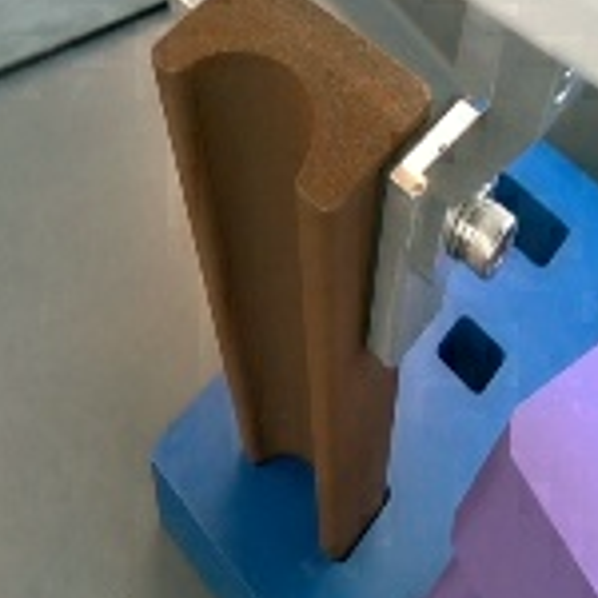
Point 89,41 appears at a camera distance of 0.40 m.
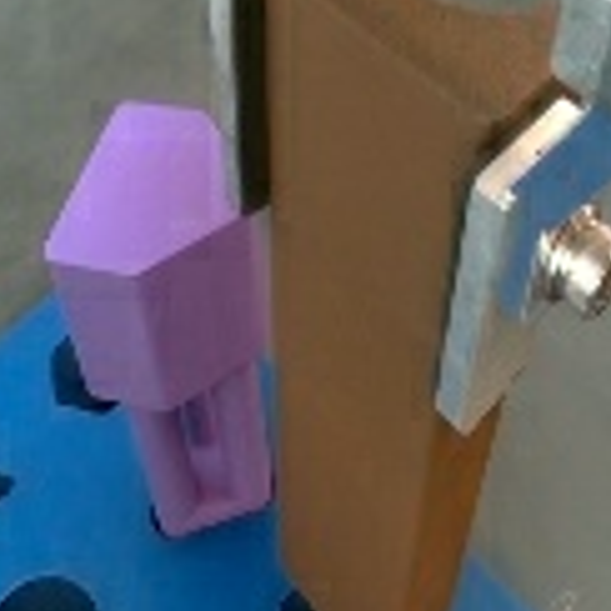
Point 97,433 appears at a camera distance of 0.30 m.
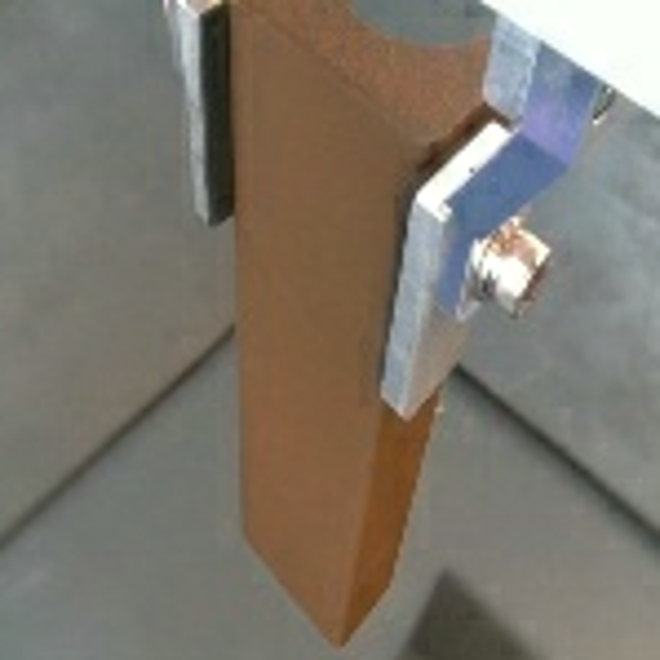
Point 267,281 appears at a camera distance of 0.16 m.
